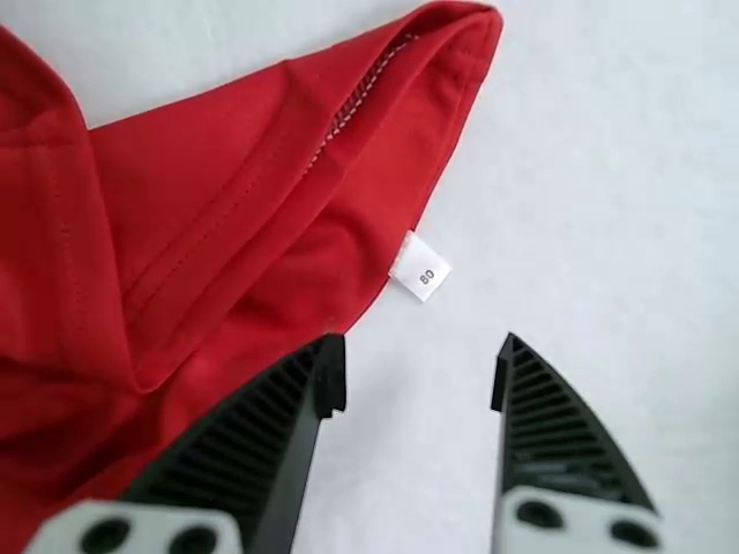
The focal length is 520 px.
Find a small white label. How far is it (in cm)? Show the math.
Pixel: (419, 269)
Edges: (398, 252), (440, 284)
Size in the image = √((440 − 398)² + (284 − 252)²) = 53 px
Physical size ≈ 1.6 cm
Distance = focal length × physical size / size in the image = 520 × 1.6 / 53 = 15.7 cm
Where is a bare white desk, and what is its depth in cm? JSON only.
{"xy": [601, 172], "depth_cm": 15.3}
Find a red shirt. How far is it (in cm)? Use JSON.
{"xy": [209, 230], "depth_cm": 15.0}
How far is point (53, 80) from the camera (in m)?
0.149
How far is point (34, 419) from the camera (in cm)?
17.5
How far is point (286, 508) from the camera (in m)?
0.088
